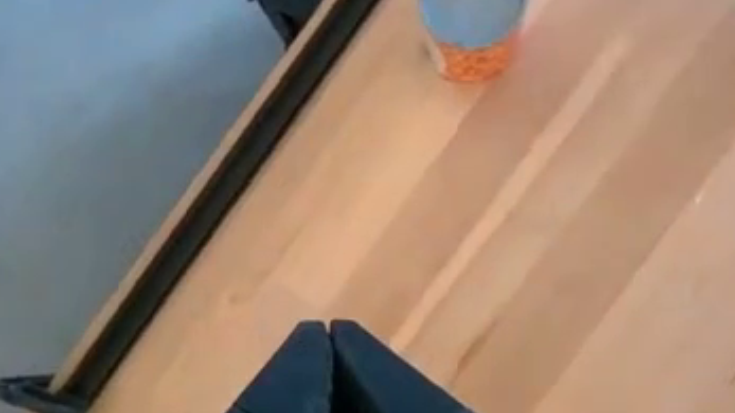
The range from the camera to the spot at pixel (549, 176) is 18.3 inches.
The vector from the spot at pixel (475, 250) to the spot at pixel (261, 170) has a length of 6.3 inches.
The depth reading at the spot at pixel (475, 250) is 18.2 inches.
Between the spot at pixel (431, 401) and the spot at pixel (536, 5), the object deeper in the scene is the spot at pixel (536, 5).
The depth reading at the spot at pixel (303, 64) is 19.6 inches.
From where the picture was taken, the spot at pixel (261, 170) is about 19.5 inches away.
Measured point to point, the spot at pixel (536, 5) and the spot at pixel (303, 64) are 6.4 inches apart.
